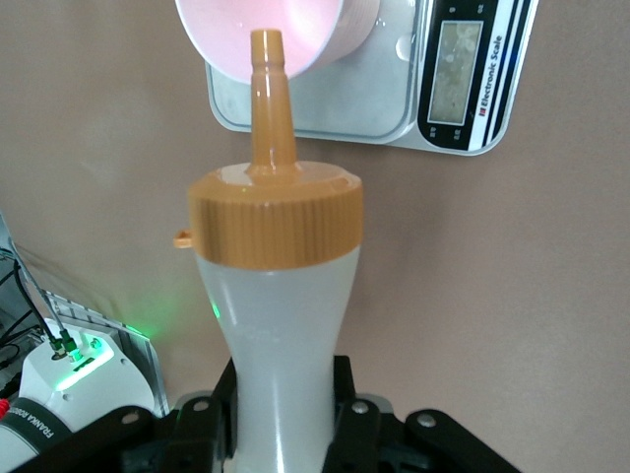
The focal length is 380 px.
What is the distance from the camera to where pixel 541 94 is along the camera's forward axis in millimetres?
219

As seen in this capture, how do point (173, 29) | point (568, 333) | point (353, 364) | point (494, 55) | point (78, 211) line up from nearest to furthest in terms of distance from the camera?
point (494, 55) < point (568, 333) < point (173, 29) < point (353, 364) < point (78, 211)

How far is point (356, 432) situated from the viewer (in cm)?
10.2

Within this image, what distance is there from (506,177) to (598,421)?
0.21m

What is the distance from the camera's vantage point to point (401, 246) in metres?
0.30

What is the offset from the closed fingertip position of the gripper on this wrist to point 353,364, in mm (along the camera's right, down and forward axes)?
(47, 65, 212)

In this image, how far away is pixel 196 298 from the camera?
439 millimetres

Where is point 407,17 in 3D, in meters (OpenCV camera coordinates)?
(0.048, -0.118, 0.202)

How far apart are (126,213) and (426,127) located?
346mm

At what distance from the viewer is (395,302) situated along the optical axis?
12.72 inches

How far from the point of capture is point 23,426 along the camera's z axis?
458 mm

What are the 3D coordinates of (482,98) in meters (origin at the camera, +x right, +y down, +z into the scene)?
(0.094, -0.079, 0.215)

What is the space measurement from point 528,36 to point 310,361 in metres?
0.20

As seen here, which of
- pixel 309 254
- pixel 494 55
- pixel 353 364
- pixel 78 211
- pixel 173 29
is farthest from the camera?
pixel 78 211

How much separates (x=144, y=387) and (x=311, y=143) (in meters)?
0.46

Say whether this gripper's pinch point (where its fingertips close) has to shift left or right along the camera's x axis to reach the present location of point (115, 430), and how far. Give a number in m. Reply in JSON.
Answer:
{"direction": "left", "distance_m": 0.045}

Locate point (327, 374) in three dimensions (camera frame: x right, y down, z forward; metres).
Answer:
(0.003, 0.039, 0.108)

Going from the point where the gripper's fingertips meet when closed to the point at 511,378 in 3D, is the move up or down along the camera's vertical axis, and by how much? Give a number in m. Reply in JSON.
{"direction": "down", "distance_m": 0.054}

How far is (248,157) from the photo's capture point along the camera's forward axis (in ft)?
1.07

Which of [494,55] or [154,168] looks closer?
[494,55]

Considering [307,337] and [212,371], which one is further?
[212,371]

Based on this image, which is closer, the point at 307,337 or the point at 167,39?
the point at 307,337

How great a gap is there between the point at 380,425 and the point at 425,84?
19.0cm

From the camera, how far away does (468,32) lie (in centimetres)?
20.4

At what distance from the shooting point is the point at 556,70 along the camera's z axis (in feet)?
0.69

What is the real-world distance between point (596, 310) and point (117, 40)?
0.43 metres

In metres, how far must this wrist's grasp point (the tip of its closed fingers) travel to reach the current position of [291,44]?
0.15
